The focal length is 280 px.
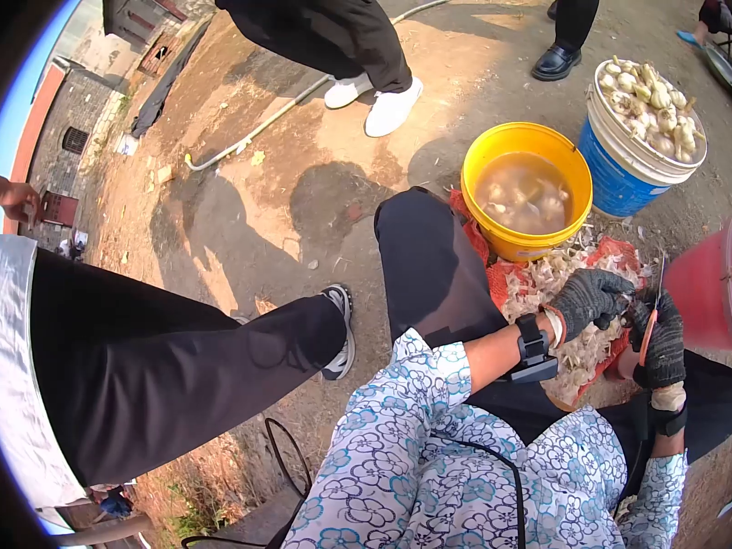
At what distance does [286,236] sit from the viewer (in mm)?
1031

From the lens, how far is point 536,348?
266mm

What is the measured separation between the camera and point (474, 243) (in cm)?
65.6

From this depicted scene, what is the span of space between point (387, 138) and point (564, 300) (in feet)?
2.723

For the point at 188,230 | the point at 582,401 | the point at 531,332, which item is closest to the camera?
the point at 531,332

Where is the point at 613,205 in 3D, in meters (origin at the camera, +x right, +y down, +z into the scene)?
(0.617, -0.184, 0.491)

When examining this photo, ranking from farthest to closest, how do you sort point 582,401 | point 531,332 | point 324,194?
point 324,194, point 582,401, point 531,332

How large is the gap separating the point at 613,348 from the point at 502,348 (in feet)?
1.635

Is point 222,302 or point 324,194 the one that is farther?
point 222,302

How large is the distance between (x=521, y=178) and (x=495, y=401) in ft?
1.636

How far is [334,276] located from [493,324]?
0.618 m

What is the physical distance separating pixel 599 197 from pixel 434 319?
0.604 metres

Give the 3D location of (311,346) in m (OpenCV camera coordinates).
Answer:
(-0.120, 0.155, 0.593)

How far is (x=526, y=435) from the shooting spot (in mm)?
240

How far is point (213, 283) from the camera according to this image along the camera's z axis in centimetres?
124.4

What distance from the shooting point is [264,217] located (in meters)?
1.121

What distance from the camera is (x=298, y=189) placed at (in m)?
1.044

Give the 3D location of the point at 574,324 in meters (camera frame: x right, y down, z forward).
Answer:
(0.231, 0.056, 0.249)

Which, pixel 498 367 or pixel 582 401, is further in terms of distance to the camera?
pixel 582 401

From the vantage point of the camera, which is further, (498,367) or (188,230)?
(188,230)

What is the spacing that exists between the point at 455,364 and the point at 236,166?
1.448 m

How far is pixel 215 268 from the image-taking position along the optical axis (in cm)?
124.0

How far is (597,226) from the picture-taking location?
57.1 cm
